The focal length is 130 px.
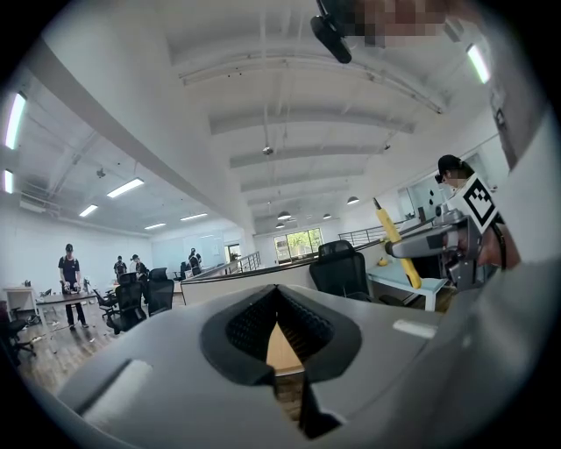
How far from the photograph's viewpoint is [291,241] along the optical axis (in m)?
6.54

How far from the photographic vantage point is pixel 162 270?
140.1 centimetres

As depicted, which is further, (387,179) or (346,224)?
(346,224)

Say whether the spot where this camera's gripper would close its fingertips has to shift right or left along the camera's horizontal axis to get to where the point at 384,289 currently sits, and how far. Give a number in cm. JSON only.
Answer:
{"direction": "right", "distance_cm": 110.6}

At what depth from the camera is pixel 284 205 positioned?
265.15 inches

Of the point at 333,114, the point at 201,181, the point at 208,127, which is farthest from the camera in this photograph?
the point at 333,114

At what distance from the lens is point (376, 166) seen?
4.99 metres

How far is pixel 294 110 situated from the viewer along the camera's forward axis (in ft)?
7.45

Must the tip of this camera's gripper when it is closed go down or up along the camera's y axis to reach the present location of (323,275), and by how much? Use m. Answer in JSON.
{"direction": "down", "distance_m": 0.421}

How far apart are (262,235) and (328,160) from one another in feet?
14.72

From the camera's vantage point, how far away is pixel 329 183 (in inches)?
244.49

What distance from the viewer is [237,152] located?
132.35 inches

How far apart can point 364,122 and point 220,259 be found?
6817 mm

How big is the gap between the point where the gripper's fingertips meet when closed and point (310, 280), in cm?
126.8

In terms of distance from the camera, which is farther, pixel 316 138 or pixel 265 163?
pixel 265 163

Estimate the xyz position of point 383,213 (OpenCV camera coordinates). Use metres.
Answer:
(0.169, -0.017, 0.182)

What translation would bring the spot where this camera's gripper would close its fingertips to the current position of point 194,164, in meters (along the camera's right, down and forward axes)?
(-1.228, -0.908, 1.506)

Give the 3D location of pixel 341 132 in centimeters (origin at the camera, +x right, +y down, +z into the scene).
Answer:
(181.5, -266.8, 321.9)

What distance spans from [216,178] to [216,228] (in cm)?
362.0

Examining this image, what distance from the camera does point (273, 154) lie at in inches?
148.66

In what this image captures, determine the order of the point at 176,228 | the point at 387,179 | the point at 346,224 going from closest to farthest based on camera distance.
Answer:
the point at 387,179 → the point at 176,228 → the point at 346,224

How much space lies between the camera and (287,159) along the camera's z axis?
3.94 metres

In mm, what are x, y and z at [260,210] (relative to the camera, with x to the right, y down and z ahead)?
(-942, -660, 6649)

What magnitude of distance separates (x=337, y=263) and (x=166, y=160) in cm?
195.9

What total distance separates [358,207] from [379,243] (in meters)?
5.97

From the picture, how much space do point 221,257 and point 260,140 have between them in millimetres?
4713

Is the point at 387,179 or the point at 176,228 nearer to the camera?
the point at 387,179
